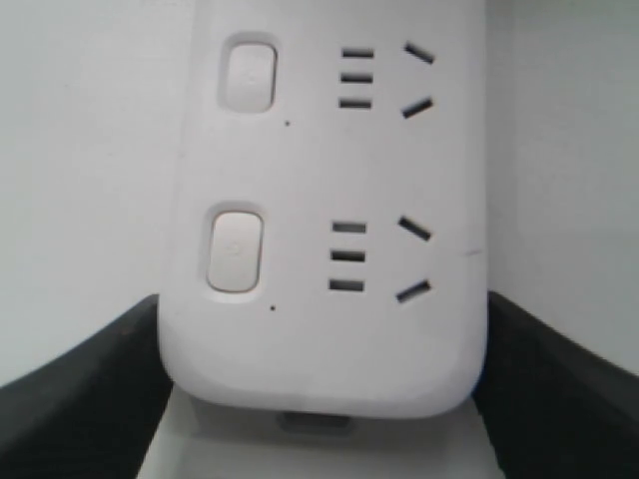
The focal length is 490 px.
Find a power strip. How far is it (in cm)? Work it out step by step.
Location: (319, 330)
Endpoints: (176, 209), (485, 209)
Size in the image = 485 - 176 = 309 px
Actual size ~ 6.5 cm
Distance = focal length * actual size / size in the image = 490 * 6.5 / 309 = 10.3 cm
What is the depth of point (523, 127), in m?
0.143
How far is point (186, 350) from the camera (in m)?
0.098
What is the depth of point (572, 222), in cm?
13.7
